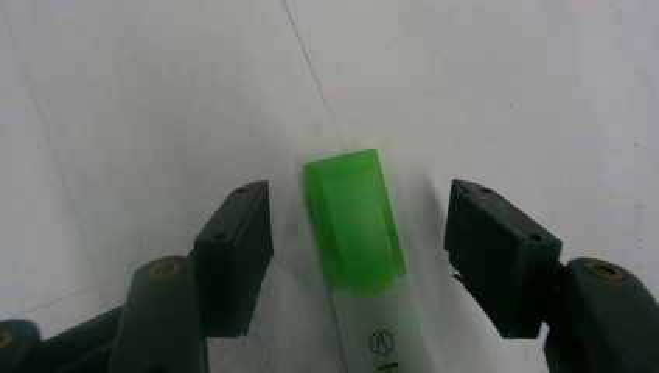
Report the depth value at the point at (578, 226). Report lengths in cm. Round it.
12 cm
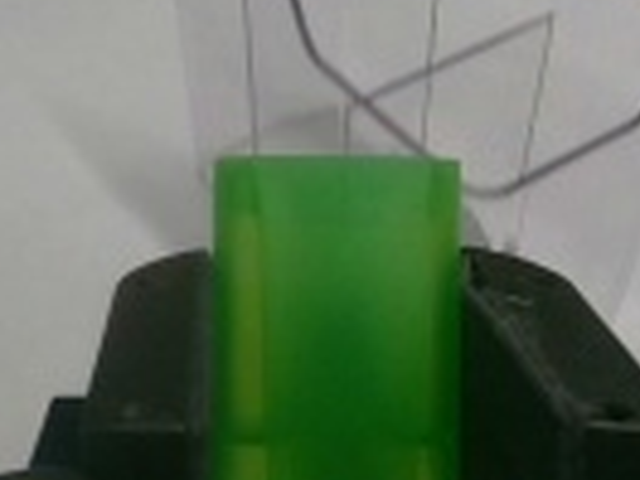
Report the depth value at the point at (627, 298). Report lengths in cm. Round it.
30 cm
